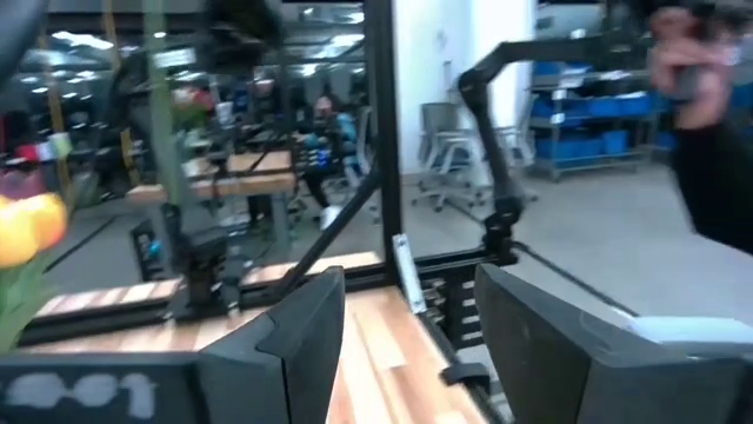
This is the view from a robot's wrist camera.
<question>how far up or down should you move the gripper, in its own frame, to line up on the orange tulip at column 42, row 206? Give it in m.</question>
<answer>Down 0.033 meters</answer>
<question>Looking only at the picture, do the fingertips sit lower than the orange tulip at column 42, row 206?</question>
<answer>Yes</answer>
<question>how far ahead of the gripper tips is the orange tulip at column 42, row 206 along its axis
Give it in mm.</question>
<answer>165 millimeters</answer>
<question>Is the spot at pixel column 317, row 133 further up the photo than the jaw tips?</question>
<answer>Yes</answer>
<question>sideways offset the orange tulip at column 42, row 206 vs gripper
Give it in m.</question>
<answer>Left 0.258 meters</answer>
